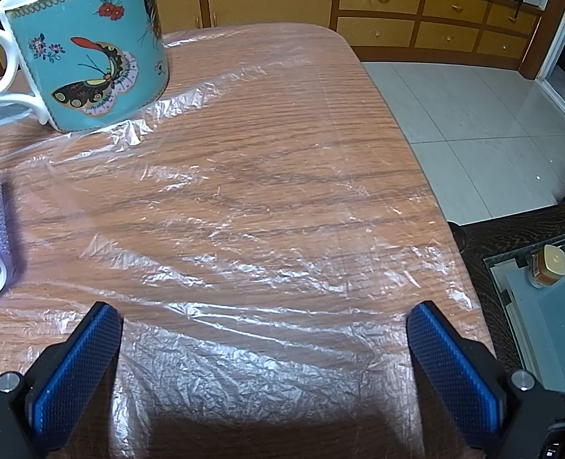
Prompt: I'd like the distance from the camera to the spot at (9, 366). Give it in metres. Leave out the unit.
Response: 0.095

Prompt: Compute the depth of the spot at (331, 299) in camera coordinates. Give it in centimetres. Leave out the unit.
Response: 11.7

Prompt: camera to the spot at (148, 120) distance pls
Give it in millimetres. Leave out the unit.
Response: 164

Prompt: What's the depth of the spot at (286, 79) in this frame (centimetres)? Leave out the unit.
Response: 18.5

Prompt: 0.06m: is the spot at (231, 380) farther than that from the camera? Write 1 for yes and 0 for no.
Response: 1

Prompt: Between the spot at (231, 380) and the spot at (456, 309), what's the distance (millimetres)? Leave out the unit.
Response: 83

